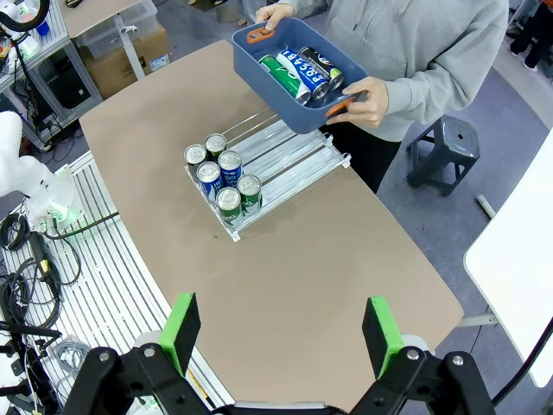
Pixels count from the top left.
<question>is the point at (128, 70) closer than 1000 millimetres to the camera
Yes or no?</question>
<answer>No</answer>
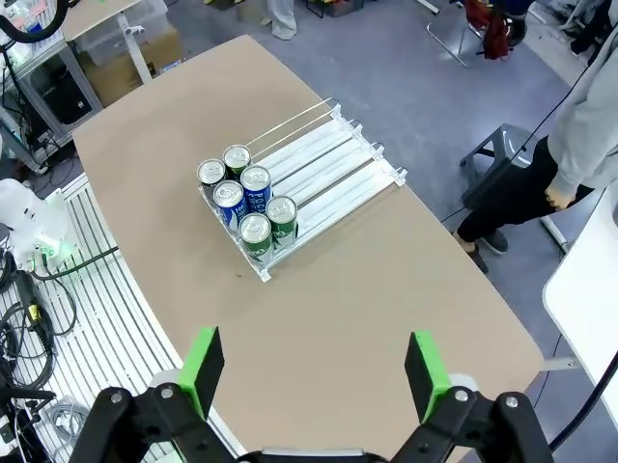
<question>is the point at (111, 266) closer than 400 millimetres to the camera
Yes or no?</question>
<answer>No</answer>
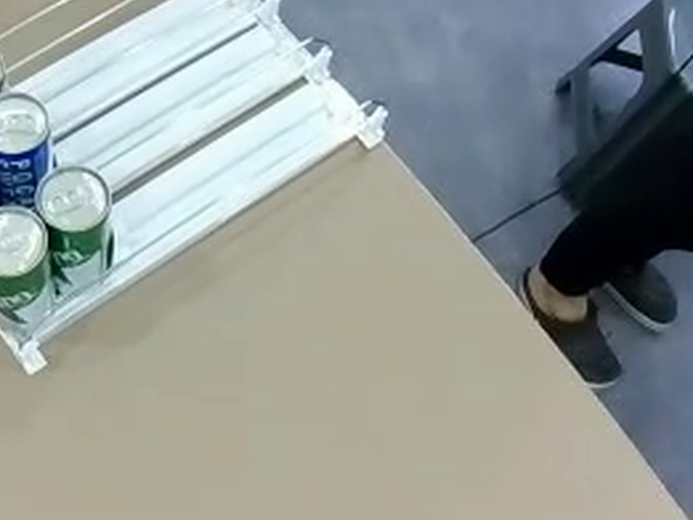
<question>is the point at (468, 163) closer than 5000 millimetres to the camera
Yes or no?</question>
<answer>Yes</answer>
